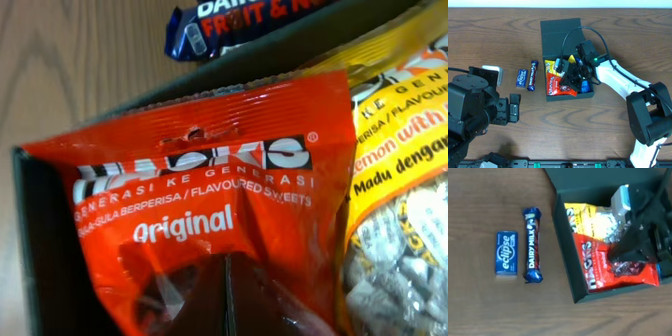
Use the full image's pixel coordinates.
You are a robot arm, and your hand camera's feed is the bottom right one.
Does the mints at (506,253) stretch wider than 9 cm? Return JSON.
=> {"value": false}
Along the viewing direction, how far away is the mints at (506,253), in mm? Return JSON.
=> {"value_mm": 446}
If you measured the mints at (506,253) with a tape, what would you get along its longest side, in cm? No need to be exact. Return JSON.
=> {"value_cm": 8}
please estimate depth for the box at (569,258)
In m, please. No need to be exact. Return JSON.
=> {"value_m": 0.44}
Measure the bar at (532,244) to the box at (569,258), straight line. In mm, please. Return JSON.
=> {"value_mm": 72}
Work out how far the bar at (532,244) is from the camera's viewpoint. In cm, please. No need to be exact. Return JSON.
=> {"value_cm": 45}
